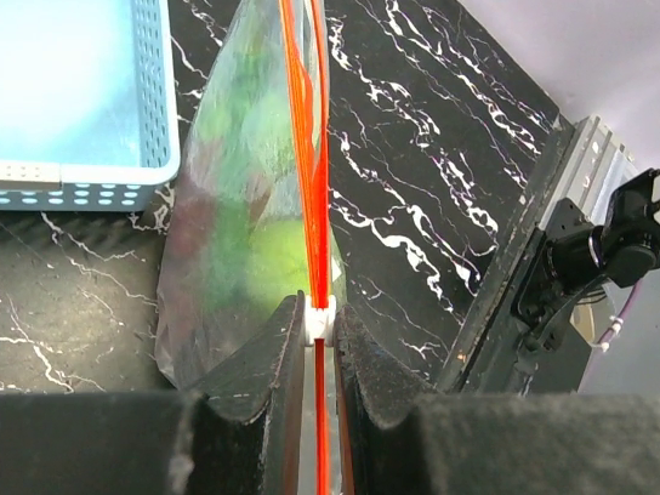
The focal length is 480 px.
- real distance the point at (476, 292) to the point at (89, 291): 35 cm
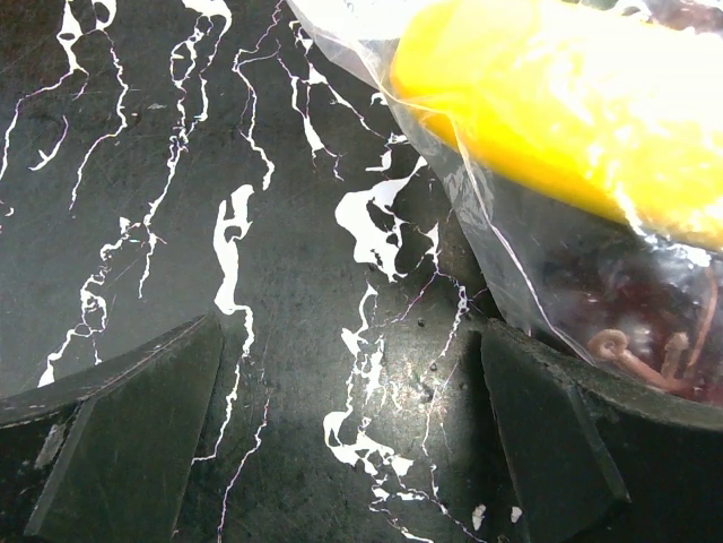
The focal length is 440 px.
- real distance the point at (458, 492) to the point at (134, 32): 24 cm
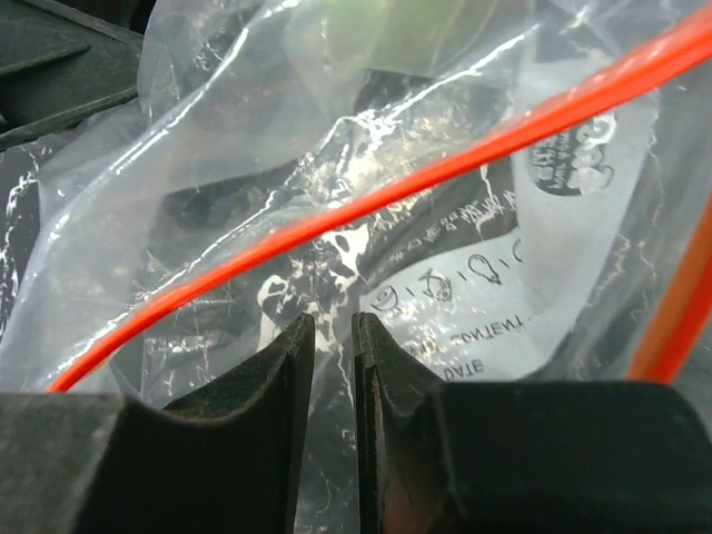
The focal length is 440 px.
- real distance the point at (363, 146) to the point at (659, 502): 19 cm
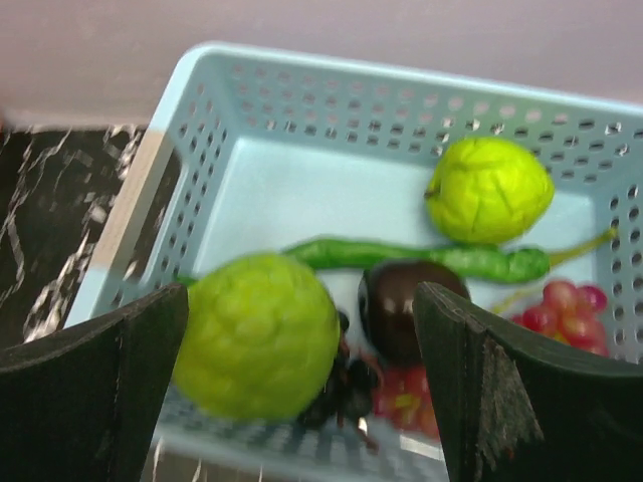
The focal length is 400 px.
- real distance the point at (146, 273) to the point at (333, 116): 15 cm
